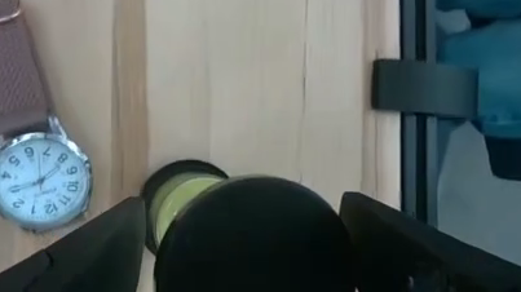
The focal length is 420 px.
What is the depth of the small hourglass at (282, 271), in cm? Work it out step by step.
Actual size ≈ 4.3 cm
Endpoints: (154, 271), (353, 271)
Size in the image = 353 - 154 = 199 px
Depth = focal length × actual size / size in the image = 420 × 4.3 / 199 = 9.1 cm
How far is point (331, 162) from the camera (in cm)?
20.4
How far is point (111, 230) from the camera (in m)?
0.082
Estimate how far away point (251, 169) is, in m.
0.195
